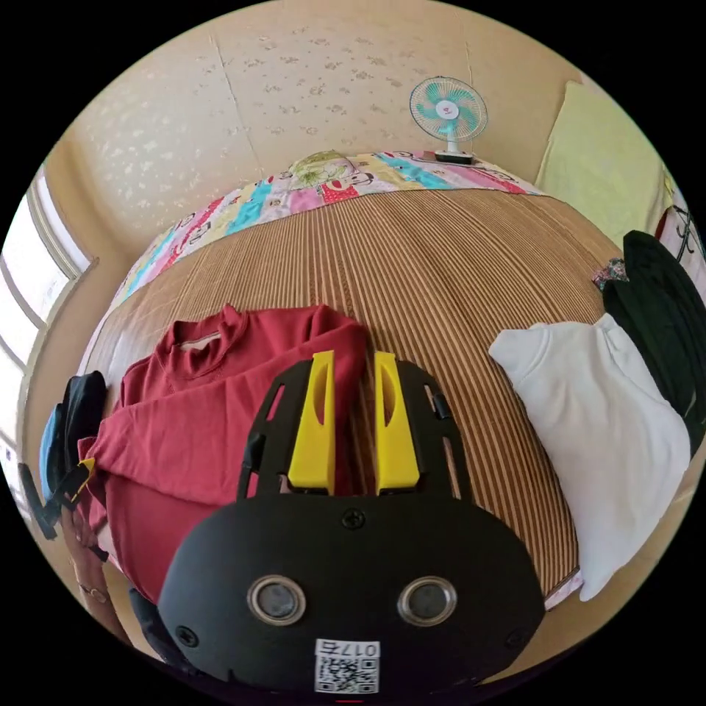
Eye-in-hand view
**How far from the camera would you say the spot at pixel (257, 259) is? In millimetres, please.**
363 mm.

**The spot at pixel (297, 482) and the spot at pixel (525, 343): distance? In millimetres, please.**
217 mm.

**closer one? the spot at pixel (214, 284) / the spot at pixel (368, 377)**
The spot at pixel (368, 377).

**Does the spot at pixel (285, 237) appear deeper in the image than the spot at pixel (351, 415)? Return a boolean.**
True

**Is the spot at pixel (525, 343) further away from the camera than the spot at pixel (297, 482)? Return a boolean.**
True

